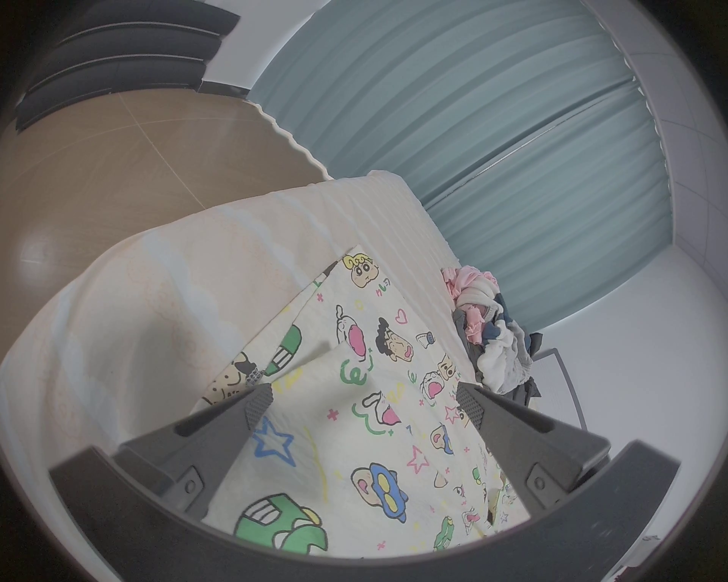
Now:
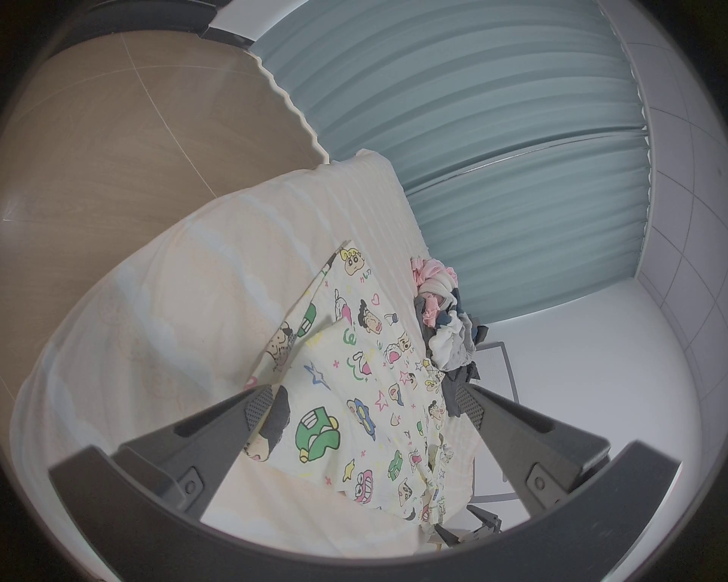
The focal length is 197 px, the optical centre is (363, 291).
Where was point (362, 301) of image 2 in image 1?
[381, 320]
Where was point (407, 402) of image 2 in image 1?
[458, 447]
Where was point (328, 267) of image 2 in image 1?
[323, 277]
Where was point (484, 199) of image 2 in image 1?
[506, 197]
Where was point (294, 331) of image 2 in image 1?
[259, 366]
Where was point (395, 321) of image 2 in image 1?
[431, 342]
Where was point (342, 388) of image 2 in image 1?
[343, 451]
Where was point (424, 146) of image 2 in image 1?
[433, 156]
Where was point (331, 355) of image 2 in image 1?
[323, 403]
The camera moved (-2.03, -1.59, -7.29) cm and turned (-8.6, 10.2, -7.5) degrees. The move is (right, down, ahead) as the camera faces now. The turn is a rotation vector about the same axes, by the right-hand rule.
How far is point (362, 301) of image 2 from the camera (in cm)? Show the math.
Match in image 1: (381, 320)
Lens distortion: small
With the camera's turn undone = (381, 320) rotated by (8.6, -10.2, 7.5) degrees = (344, 290)
Disparity in x = 344 − 362 = -18 px
Pixels from centre = 344 − 363 = -19 px
Depth = (focal length × move right − pixels from centre × move ahead) / disparity = (197 × (-2.03) − (-19) × (-7.29)) / (-18) = (-399.91 − 138.51) / (-18) = -538.42 / (-18) = 29.9 cm
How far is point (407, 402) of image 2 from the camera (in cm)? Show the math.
Match in image 1: (458, 447)
Lens distortion: too large to triangulate
Depth ≈ 32.9 cm
